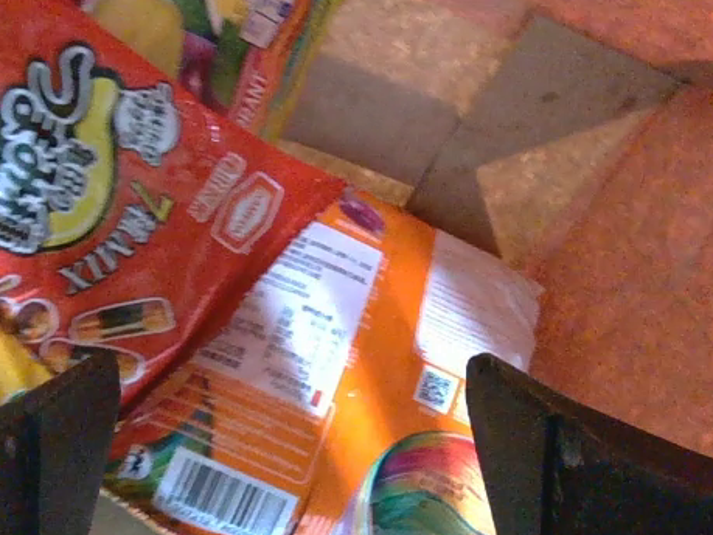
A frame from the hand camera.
If the orange snack packet near [305, 454] stays put and the red-orange snack packet near [101, 212] is nudged so they separate, which way is the red-orange snack packet near [101, 212] nudged, left or right, as the camera sees it?
A) right B) left

B)

On a slide of this picture viewed from its printed side, which way from the red-orange snack packet near [101, 212] is the orange snack packet near [305, 454], right or left?
A) left B) right

B)

Starting a slow upward pan at the bottom of the picture, which would a viewer see before the other: the orange snack packet near [305, 454] or the red-orange snack packet near [101, 212]?
A) the orange snack packet B) the red-orange snack packet

A)

